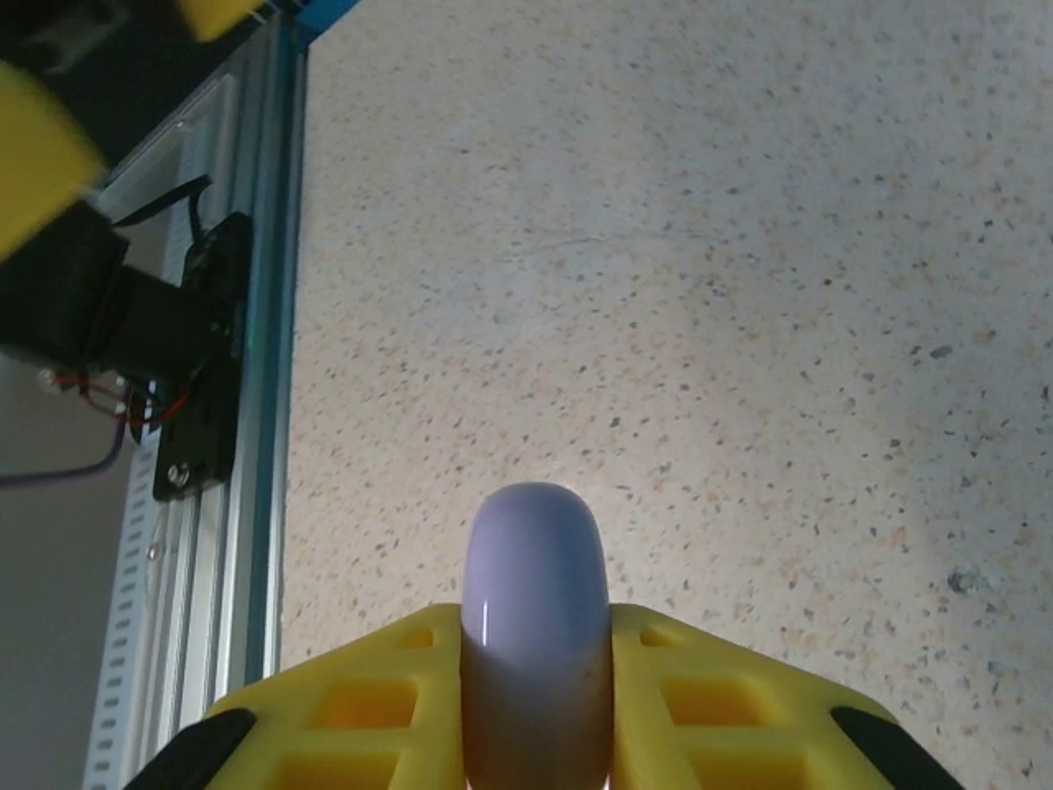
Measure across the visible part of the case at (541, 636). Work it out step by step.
Real size ≈ 1.8 cm
Opposite edges: (463, 636), (609, 636)
Size in pixels = 609 - 463 = 146 px
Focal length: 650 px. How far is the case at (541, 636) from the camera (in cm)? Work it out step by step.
Distance from the camera = focal length × real size / size in pixels = 650 × 1.8 / 146 = 8.0 cm
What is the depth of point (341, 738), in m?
0.059
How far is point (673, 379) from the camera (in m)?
0.232
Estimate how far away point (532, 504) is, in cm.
9.2
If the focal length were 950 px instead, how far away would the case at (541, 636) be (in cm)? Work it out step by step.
Distance from the camera = focal length × real size / size in pixels = 950 × 1.8 / 146 = 11.7 cm
